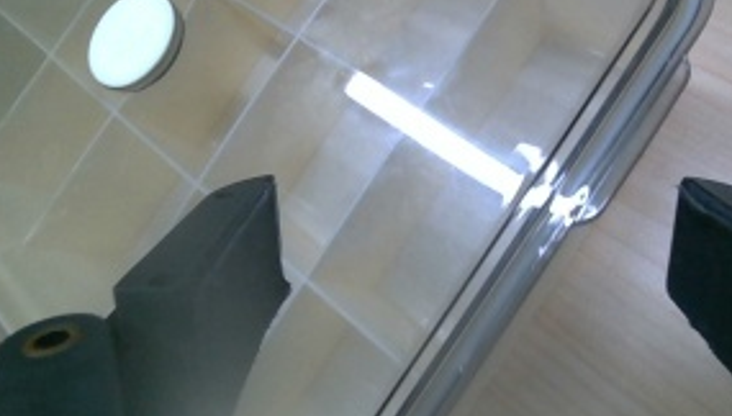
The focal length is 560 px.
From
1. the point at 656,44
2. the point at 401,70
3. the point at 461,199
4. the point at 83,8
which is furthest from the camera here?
the point at 83,8

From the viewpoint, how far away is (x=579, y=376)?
7.07 inches

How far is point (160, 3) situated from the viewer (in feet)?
0.599

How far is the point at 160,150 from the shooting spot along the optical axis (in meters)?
0.217

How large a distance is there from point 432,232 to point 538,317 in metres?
0.049

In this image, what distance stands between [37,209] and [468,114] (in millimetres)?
189

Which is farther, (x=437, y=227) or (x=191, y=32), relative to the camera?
(x=191, y=32)

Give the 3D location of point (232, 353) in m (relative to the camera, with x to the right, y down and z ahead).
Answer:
(-0.018, 0.020, 0.081)

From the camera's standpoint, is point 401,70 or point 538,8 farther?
point 401,70

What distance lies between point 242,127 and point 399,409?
0.395 feet

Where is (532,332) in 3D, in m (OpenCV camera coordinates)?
(0.057, 0.043, 0.188)

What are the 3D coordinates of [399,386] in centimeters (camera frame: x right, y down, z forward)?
(0.8, 3.8, 12.3)

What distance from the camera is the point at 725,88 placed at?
0.174 meters

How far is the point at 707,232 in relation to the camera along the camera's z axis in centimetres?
7.9

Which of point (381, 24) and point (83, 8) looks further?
point (83, 8)

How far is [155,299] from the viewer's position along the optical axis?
0.069m

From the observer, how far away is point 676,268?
8.8 centimetres

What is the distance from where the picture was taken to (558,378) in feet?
0.598

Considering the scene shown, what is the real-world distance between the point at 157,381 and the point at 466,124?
149 mm

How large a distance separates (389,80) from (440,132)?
53 millimetres

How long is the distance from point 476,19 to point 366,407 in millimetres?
155

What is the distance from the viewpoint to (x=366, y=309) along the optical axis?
0.214 metres

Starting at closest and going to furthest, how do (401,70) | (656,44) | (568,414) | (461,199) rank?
(656,44)
(568,414)
(461,199)
(401,70)
